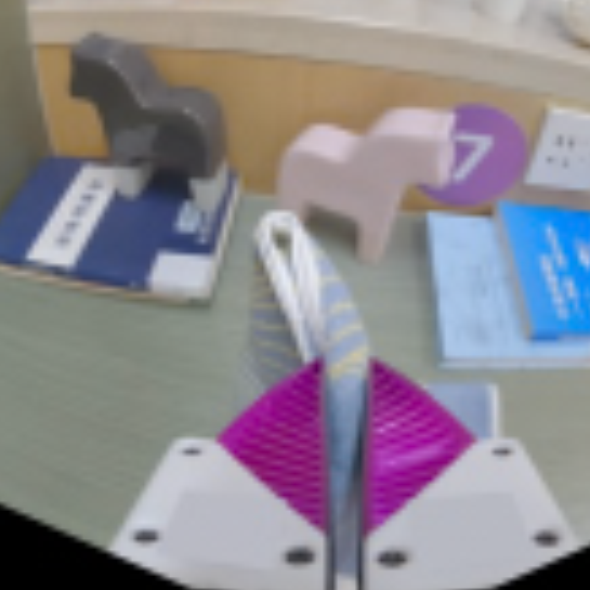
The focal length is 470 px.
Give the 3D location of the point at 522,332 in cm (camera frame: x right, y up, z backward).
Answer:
(18.8, -4.0, -36.9)

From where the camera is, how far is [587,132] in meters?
0.374

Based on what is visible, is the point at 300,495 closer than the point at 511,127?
Yes

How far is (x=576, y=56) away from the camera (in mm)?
341

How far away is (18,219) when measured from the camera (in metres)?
0.405

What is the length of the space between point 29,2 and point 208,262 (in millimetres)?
349

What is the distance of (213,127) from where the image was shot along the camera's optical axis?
0.371m

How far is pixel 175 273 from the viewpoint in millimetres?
378

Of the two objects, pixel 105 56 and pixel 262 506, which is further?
pixel 105 56

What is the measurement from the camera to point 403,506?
0.088 meters

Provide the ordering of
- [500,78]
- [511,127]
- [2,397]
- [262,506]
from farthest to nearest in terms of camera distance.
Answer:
[511,127] > [500,78] > [2,397] > [262,506]

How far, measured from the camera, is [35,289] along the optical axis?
0.395m

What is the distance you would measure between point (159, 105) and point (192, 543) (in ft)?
1.144

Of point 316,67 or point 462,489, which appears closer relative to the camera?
point 462,489

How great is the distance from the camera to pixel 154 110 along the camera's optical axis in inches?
13.85

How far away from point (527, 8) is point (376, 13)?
0.235 metres

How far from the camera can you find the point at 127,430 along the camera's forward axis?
321 millimetres

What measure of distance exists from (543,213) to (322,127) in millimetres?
254

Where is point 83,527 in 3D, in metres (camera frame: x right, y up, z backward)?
(-0.143, -0.168, -0.265)

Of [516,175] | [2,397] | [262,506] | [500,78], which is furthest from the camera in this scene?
[516,175]

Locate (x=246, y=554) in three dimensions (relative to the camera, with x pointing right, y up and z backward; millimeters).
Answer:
(-10, -48, -76)

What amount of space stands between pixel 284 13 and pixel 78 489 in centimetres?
40.8
